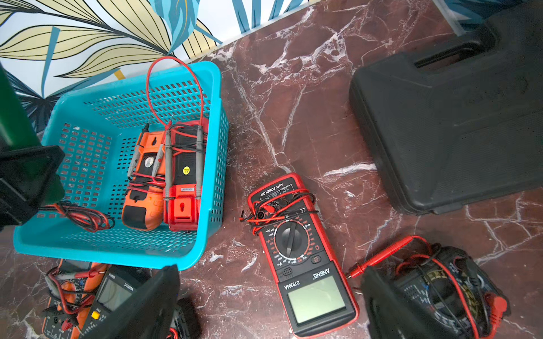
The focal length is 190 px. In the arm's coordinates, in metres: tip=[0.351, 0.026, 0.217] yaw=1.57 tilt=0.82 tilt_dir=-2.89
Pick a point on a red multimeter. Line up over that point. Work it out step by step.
Red multimeter: at (305, 258)
Spot straight below the gripper: (301, 250)
Error right in the picture ~ 0.005 m
Error up in the picture ~ -0.008 m
Picture right, in the arm's axes = (cos(yaw), sin(yaw)) = (cos(1.57), sin(1.57)) = (0.001, 1.000)
Picture up, in the arm's axes = (-sin(yaw), cos(yaw)) = (-1.000, 0.001)
Move = error right * picture right + error up * picture up = 0.005 * (0.001, 1.000) + (-0.008) * (-1.000, 0.001) = (0.008, 0.005) m
Target = tip + move = (0.351, 0.026) + (0.008, 0.005) = (0.359, 0.031) m
Distance to move = sqrt(0.008**2 + 0.005**2) = 0.009 m
Lined up to begin with (within 0.02 m)? 0.009 < 0.02, so yes
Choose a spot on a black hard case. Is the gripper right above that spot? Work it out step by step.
Black hard case: at (455, 126)
Spot straight below the gripper: (301, 250)
Error right in the picture ~ 0.178 m
Error up in the picture ~ 0.125 m
Picture right, in the arm's axes = (cos(yaw), sin(yaw)) = (cos(1.57), sin(1.57)) = (0.001, 1.000)
Picture up, in the arm's axes = (-sin(yaw), cos(yaw)) = (-1.000, 0.001)
Move = error right * picture right + error up * picture up = 0.178 * (0.001, 1.000) + 0.125 * (-1.000, 0.001) = (-0.125, 0.178) m
Target = tip + move = (0.351, 0.026) + (-0.125, 0.178) = (0.226, 0.204) m
Distance to move = sqrt((-0.125)**2 + 0.178**2) = 0.218 m
Lined up (within 0.02 m)? 0.218 >= 0.02, so no
